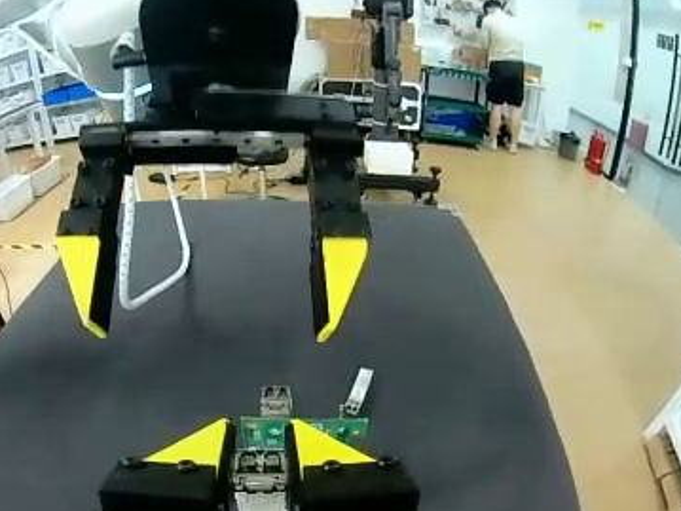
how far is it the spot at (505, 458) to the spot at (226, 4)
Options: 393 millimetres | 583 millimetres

393 millimetres

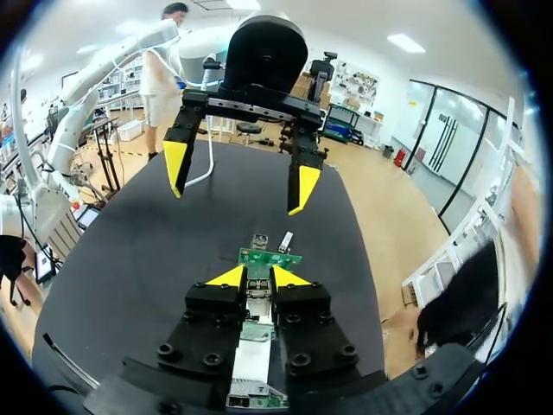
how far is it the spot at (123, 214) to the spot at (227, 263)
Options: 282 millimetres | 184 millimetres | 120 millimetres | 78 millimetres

282 millimetres

